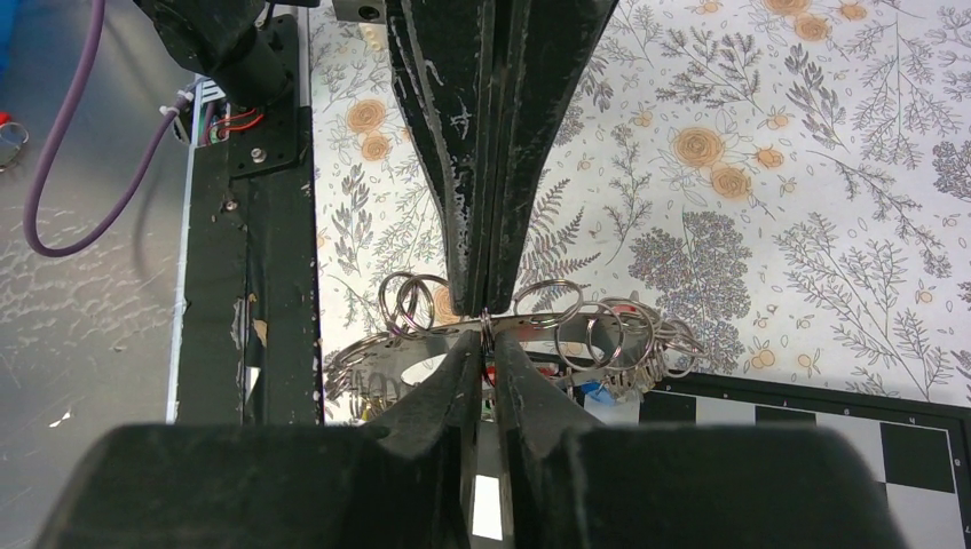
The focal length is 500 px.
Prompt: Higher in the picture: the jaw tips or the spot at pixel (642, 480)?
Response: The jaw tips

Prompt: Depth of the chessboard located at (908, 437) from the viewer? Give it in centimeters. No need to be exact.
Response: 30 cm

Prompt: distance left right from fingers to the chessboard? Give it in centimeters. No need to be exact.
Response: Right: 25 cm

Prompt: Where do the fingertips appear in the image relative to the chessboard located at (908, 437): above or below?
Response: Above

